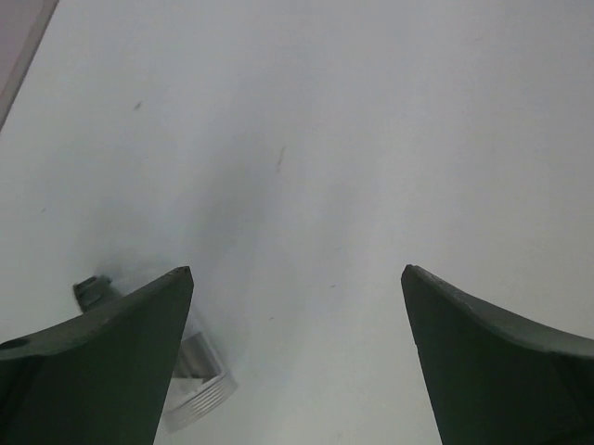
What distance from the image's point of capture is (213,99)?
1.074 feet

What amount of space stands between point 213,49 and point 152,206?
155 mm

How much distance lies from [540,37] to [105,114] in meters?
0.428

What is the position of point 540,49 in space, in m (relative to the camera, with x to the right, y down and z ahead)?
(0.244, -0.180, 0.367)

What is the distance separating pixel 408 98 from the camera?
34.7 centimetres

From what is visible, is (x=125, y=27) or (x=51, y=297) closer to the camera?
(x=51, y=297)

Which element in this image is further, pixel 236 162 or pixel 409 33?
pixel 409 33

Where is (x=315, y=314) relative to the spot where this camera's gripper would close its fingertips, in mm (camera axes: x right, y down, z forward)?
(15, 57, 163)

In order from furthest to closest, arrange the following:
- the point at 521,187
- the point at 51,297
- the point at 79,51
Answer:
the point at 521,187 > the point at 79,51 > the point at 51,297

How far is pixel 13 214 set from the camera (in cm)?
29.6

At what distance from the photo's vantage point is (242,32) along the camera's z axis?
1.113ft

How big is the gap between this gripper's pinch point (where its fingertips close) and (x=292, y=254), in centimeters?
17.0

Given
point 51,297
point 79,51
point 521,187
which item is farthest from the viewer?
point 521,187

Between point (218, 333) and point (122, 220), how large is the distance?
0.405ft

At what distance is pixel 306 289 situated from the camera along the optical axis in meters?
0.316

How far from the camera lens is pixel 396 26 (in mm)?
355

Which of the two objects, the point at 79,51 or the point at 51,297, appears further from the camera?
the point at 79,51

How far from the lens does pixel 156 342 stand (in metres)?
0.116

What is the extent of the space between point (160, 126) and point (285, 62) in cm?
12.9

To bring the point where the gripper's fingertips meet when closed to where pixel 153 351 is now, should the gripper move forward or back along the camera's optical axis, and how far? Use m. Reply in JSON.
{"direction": "back", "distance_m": 0.036}

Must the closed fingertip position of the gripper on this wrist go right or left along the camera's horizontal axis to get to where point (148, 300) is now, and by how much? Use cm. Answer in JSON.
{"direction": "left", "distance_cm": 4.4}

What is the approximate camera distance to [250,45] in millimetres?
338

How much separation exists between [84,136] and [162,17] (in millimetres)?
132

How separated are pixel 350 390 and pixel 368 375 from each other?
0.067 ft

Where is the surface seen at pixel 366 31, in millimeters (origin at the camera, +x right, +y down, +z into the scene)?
(64, -189, 352)

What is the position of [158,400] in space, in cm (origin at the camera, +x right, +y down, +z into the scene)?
(-4.6, 5.6, 11.8)

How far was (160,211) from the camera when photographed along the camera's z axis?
0.309 meters
